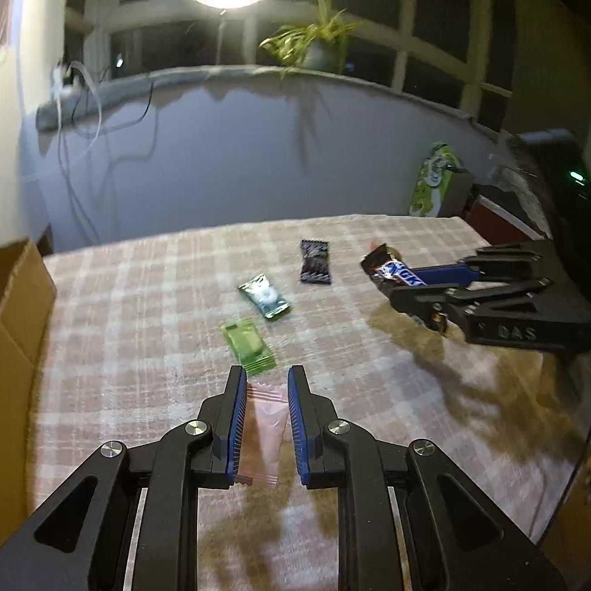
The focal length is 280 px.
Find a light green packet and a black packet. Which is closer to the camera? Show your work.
Light green packet: at (248, 343), depth ≈ 19.8 cm
Black packet: at (315, 268), depth ≈ 25.1 cm
Depths: 19.8 < 25.1
Closer: light green packet
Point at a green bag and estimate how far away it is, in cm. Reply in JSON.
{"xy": [433, 180], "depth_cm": 71.1}
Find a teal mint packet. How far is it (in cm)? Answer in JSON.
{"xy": [264, 296], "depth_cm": 22.7}
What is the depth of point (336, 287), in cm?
24.7
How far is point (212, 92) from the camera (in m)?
0.496
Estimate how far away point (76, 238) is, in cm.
64.3
